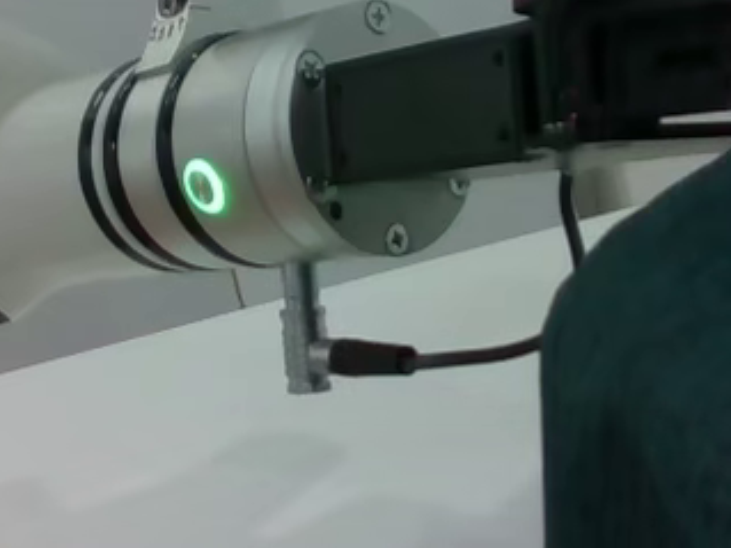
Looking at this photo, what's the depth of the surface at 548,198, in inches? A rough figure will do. Approx. 53 in.
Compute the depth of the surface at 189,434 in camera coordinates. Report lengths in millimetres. Approx. 619 mm.
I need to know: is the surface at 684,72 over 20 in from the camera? Nope.
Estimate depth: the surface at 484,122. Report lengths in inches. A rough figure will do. Approx. 10 in.
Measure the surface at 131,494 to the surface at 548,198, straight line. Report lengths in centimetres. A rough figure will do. Approx. 83 cm.
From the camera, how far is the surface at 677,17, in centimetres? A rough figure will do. Approx. 23 cm.
